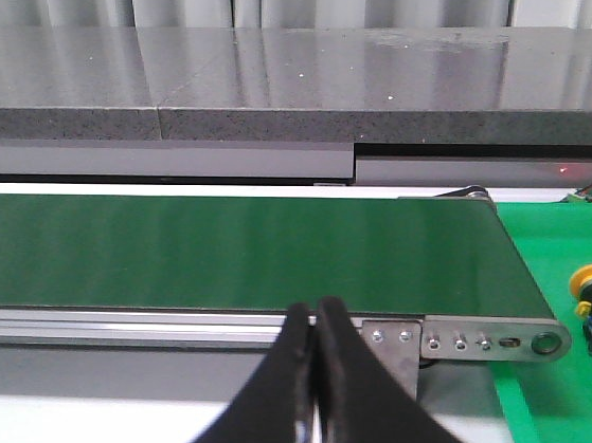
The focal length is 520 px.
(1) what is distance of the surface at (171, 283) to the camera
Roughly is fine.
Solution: 327 mm.
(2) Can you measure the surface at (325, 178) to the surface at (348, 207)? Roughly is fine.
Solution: 213 mm.
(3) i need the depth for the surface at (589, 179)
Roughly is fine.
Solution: 590 mm.
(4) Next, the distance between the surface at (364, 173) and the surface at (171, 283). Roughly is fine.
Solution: 340 mm.
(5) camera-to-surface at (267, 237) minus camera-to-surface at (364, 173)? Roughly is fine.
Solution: -239 mm.
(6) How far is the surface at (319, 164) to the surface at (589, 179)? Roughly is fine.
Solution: 309 mm.
